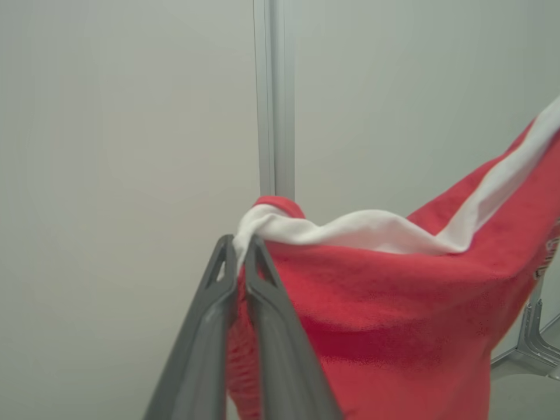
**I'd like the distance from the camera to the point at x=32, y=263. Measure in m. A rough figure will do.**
Close to 0.32 meters.

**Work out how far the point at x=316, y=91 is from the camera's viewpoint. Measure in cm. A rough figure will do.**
That's 51 centimeters.

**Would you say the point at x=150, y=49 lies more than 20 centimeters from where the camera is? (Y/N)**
Y.

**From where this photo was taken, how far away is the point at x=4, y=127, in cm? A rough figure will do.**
About 29 centimeters.

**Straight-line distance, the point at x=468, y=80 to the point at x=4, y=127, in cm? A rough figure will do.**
About 84 centimeters, straight-line.

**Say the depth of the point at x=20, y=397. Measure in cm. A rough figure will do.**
Looks like 32 centimeters.

